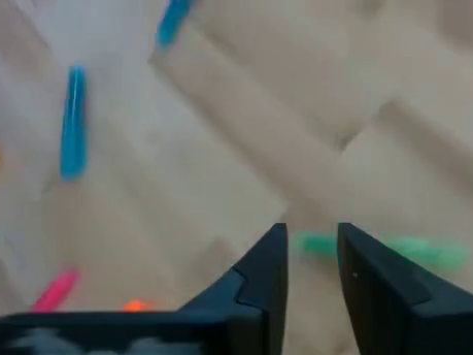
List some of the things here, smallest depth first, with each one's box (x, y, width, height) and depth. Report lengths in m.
- green marker: [294, 231, 175, 40], 0.172 m
- pink marker: [31, 267, 48, 46], 0.228 m
- blue marker: [60, 66, 27, 116], 0.245 m

